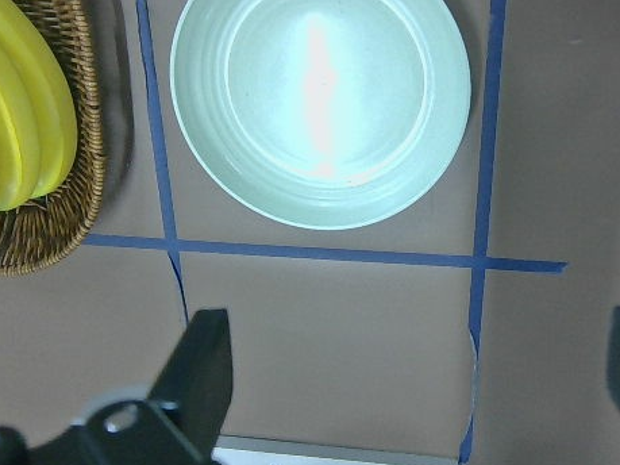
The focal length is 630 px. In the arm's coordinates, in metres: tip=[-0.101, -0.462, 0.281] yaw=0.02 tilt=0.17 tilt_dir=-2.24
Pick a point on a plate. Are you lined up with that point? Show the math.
Plate: pixel (322, 70)
Spot straight below the gripper: (443, 92)
Gap right in the picture ~ -0.081 m
Gap up in the picture ~ 0.013 m
Picture right, in the arm's axes = (cos(yaw), sin(yaw)) = (cos(0.02), sin(0.02)) = (1.000, 0.020)
Picture up, in the arm's axes = (-sin(yaw), cos(yaw)) = (-0.020, 1.000)
Move = gap right * picture right + gap up * picture up = -0.081 * (1.000, 0.020) + 0.013 * (-0.020, 1.000) = (-0.081, 0.011) m
Target = tip + move = (-0.101, -0.462) + (-0.081, 0.011) = (-0.182, -0.451) m
Distance to move = sqrt((-0.081)**2 + 0.011**2) = 0.082 m
Lined up (within 0.02 m)? 0.082 >= 0.02, so no
